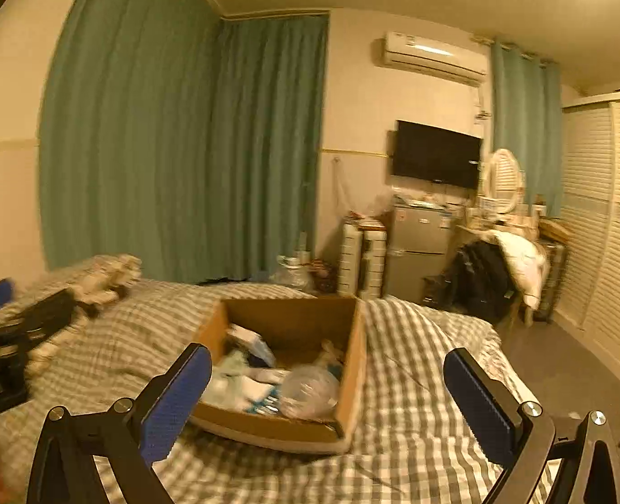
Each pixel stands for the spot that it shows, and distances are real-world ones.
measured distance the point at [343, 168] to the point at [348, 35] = 1.20 m
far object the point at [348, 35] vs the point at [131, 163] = the point at [348, 35]
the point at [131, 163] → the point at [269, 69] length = 1.41 m
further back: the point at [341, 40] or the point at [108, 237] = the point at [341, 40]
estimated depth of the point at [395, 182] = 2.01 m
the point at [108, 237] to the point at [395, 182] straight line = 1.92 m
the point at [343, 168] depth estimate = 2.06 m
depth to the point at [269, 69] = 1.94 m
